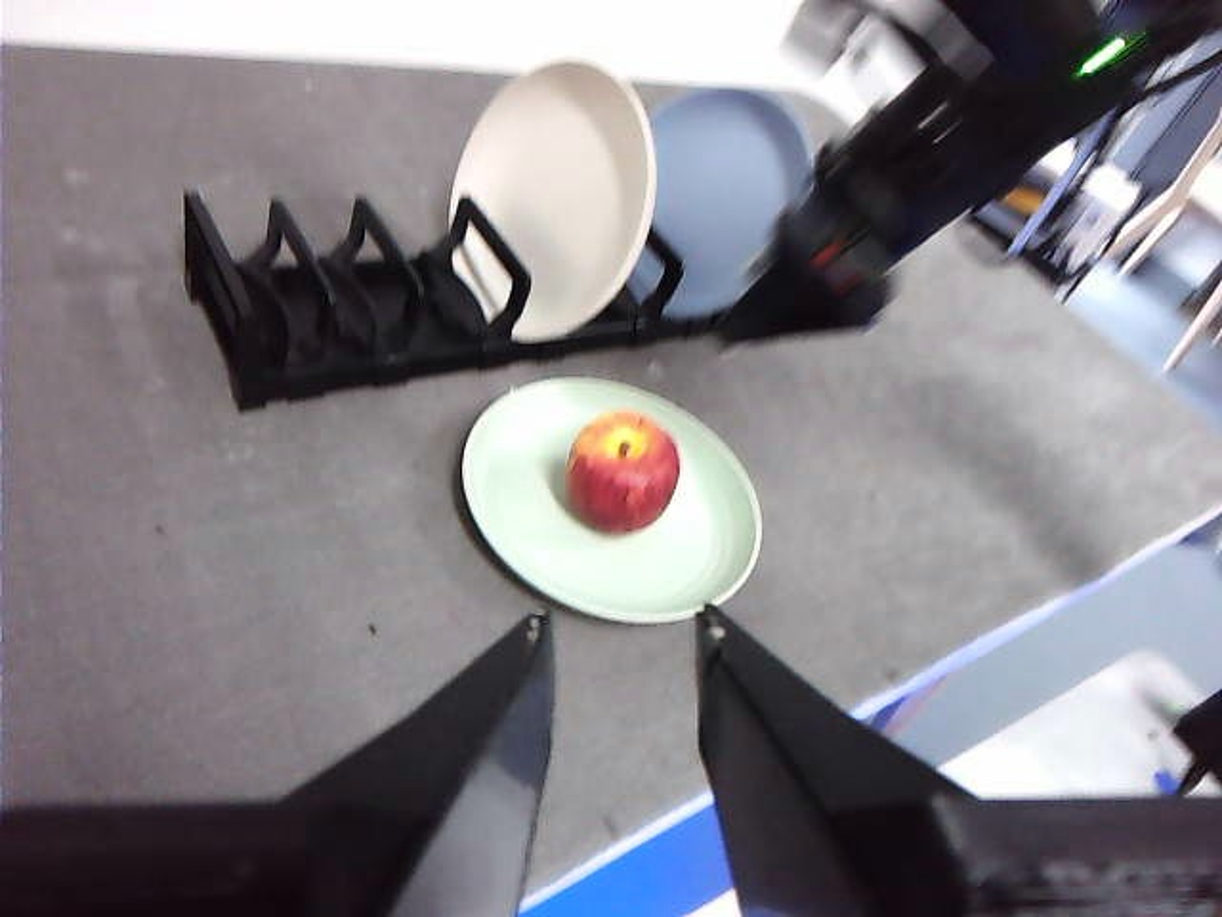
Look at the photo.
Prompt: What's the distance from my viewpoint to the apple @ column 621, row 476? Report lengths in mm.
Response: 510 mm

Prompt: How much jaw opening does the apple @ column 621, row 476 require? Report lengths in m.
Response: 0.068 m

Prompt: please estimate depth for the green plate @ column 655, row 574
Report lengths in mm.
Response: 541 mm

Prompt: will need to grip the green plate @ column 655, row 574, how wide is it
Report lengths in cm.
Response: 19.8 cm

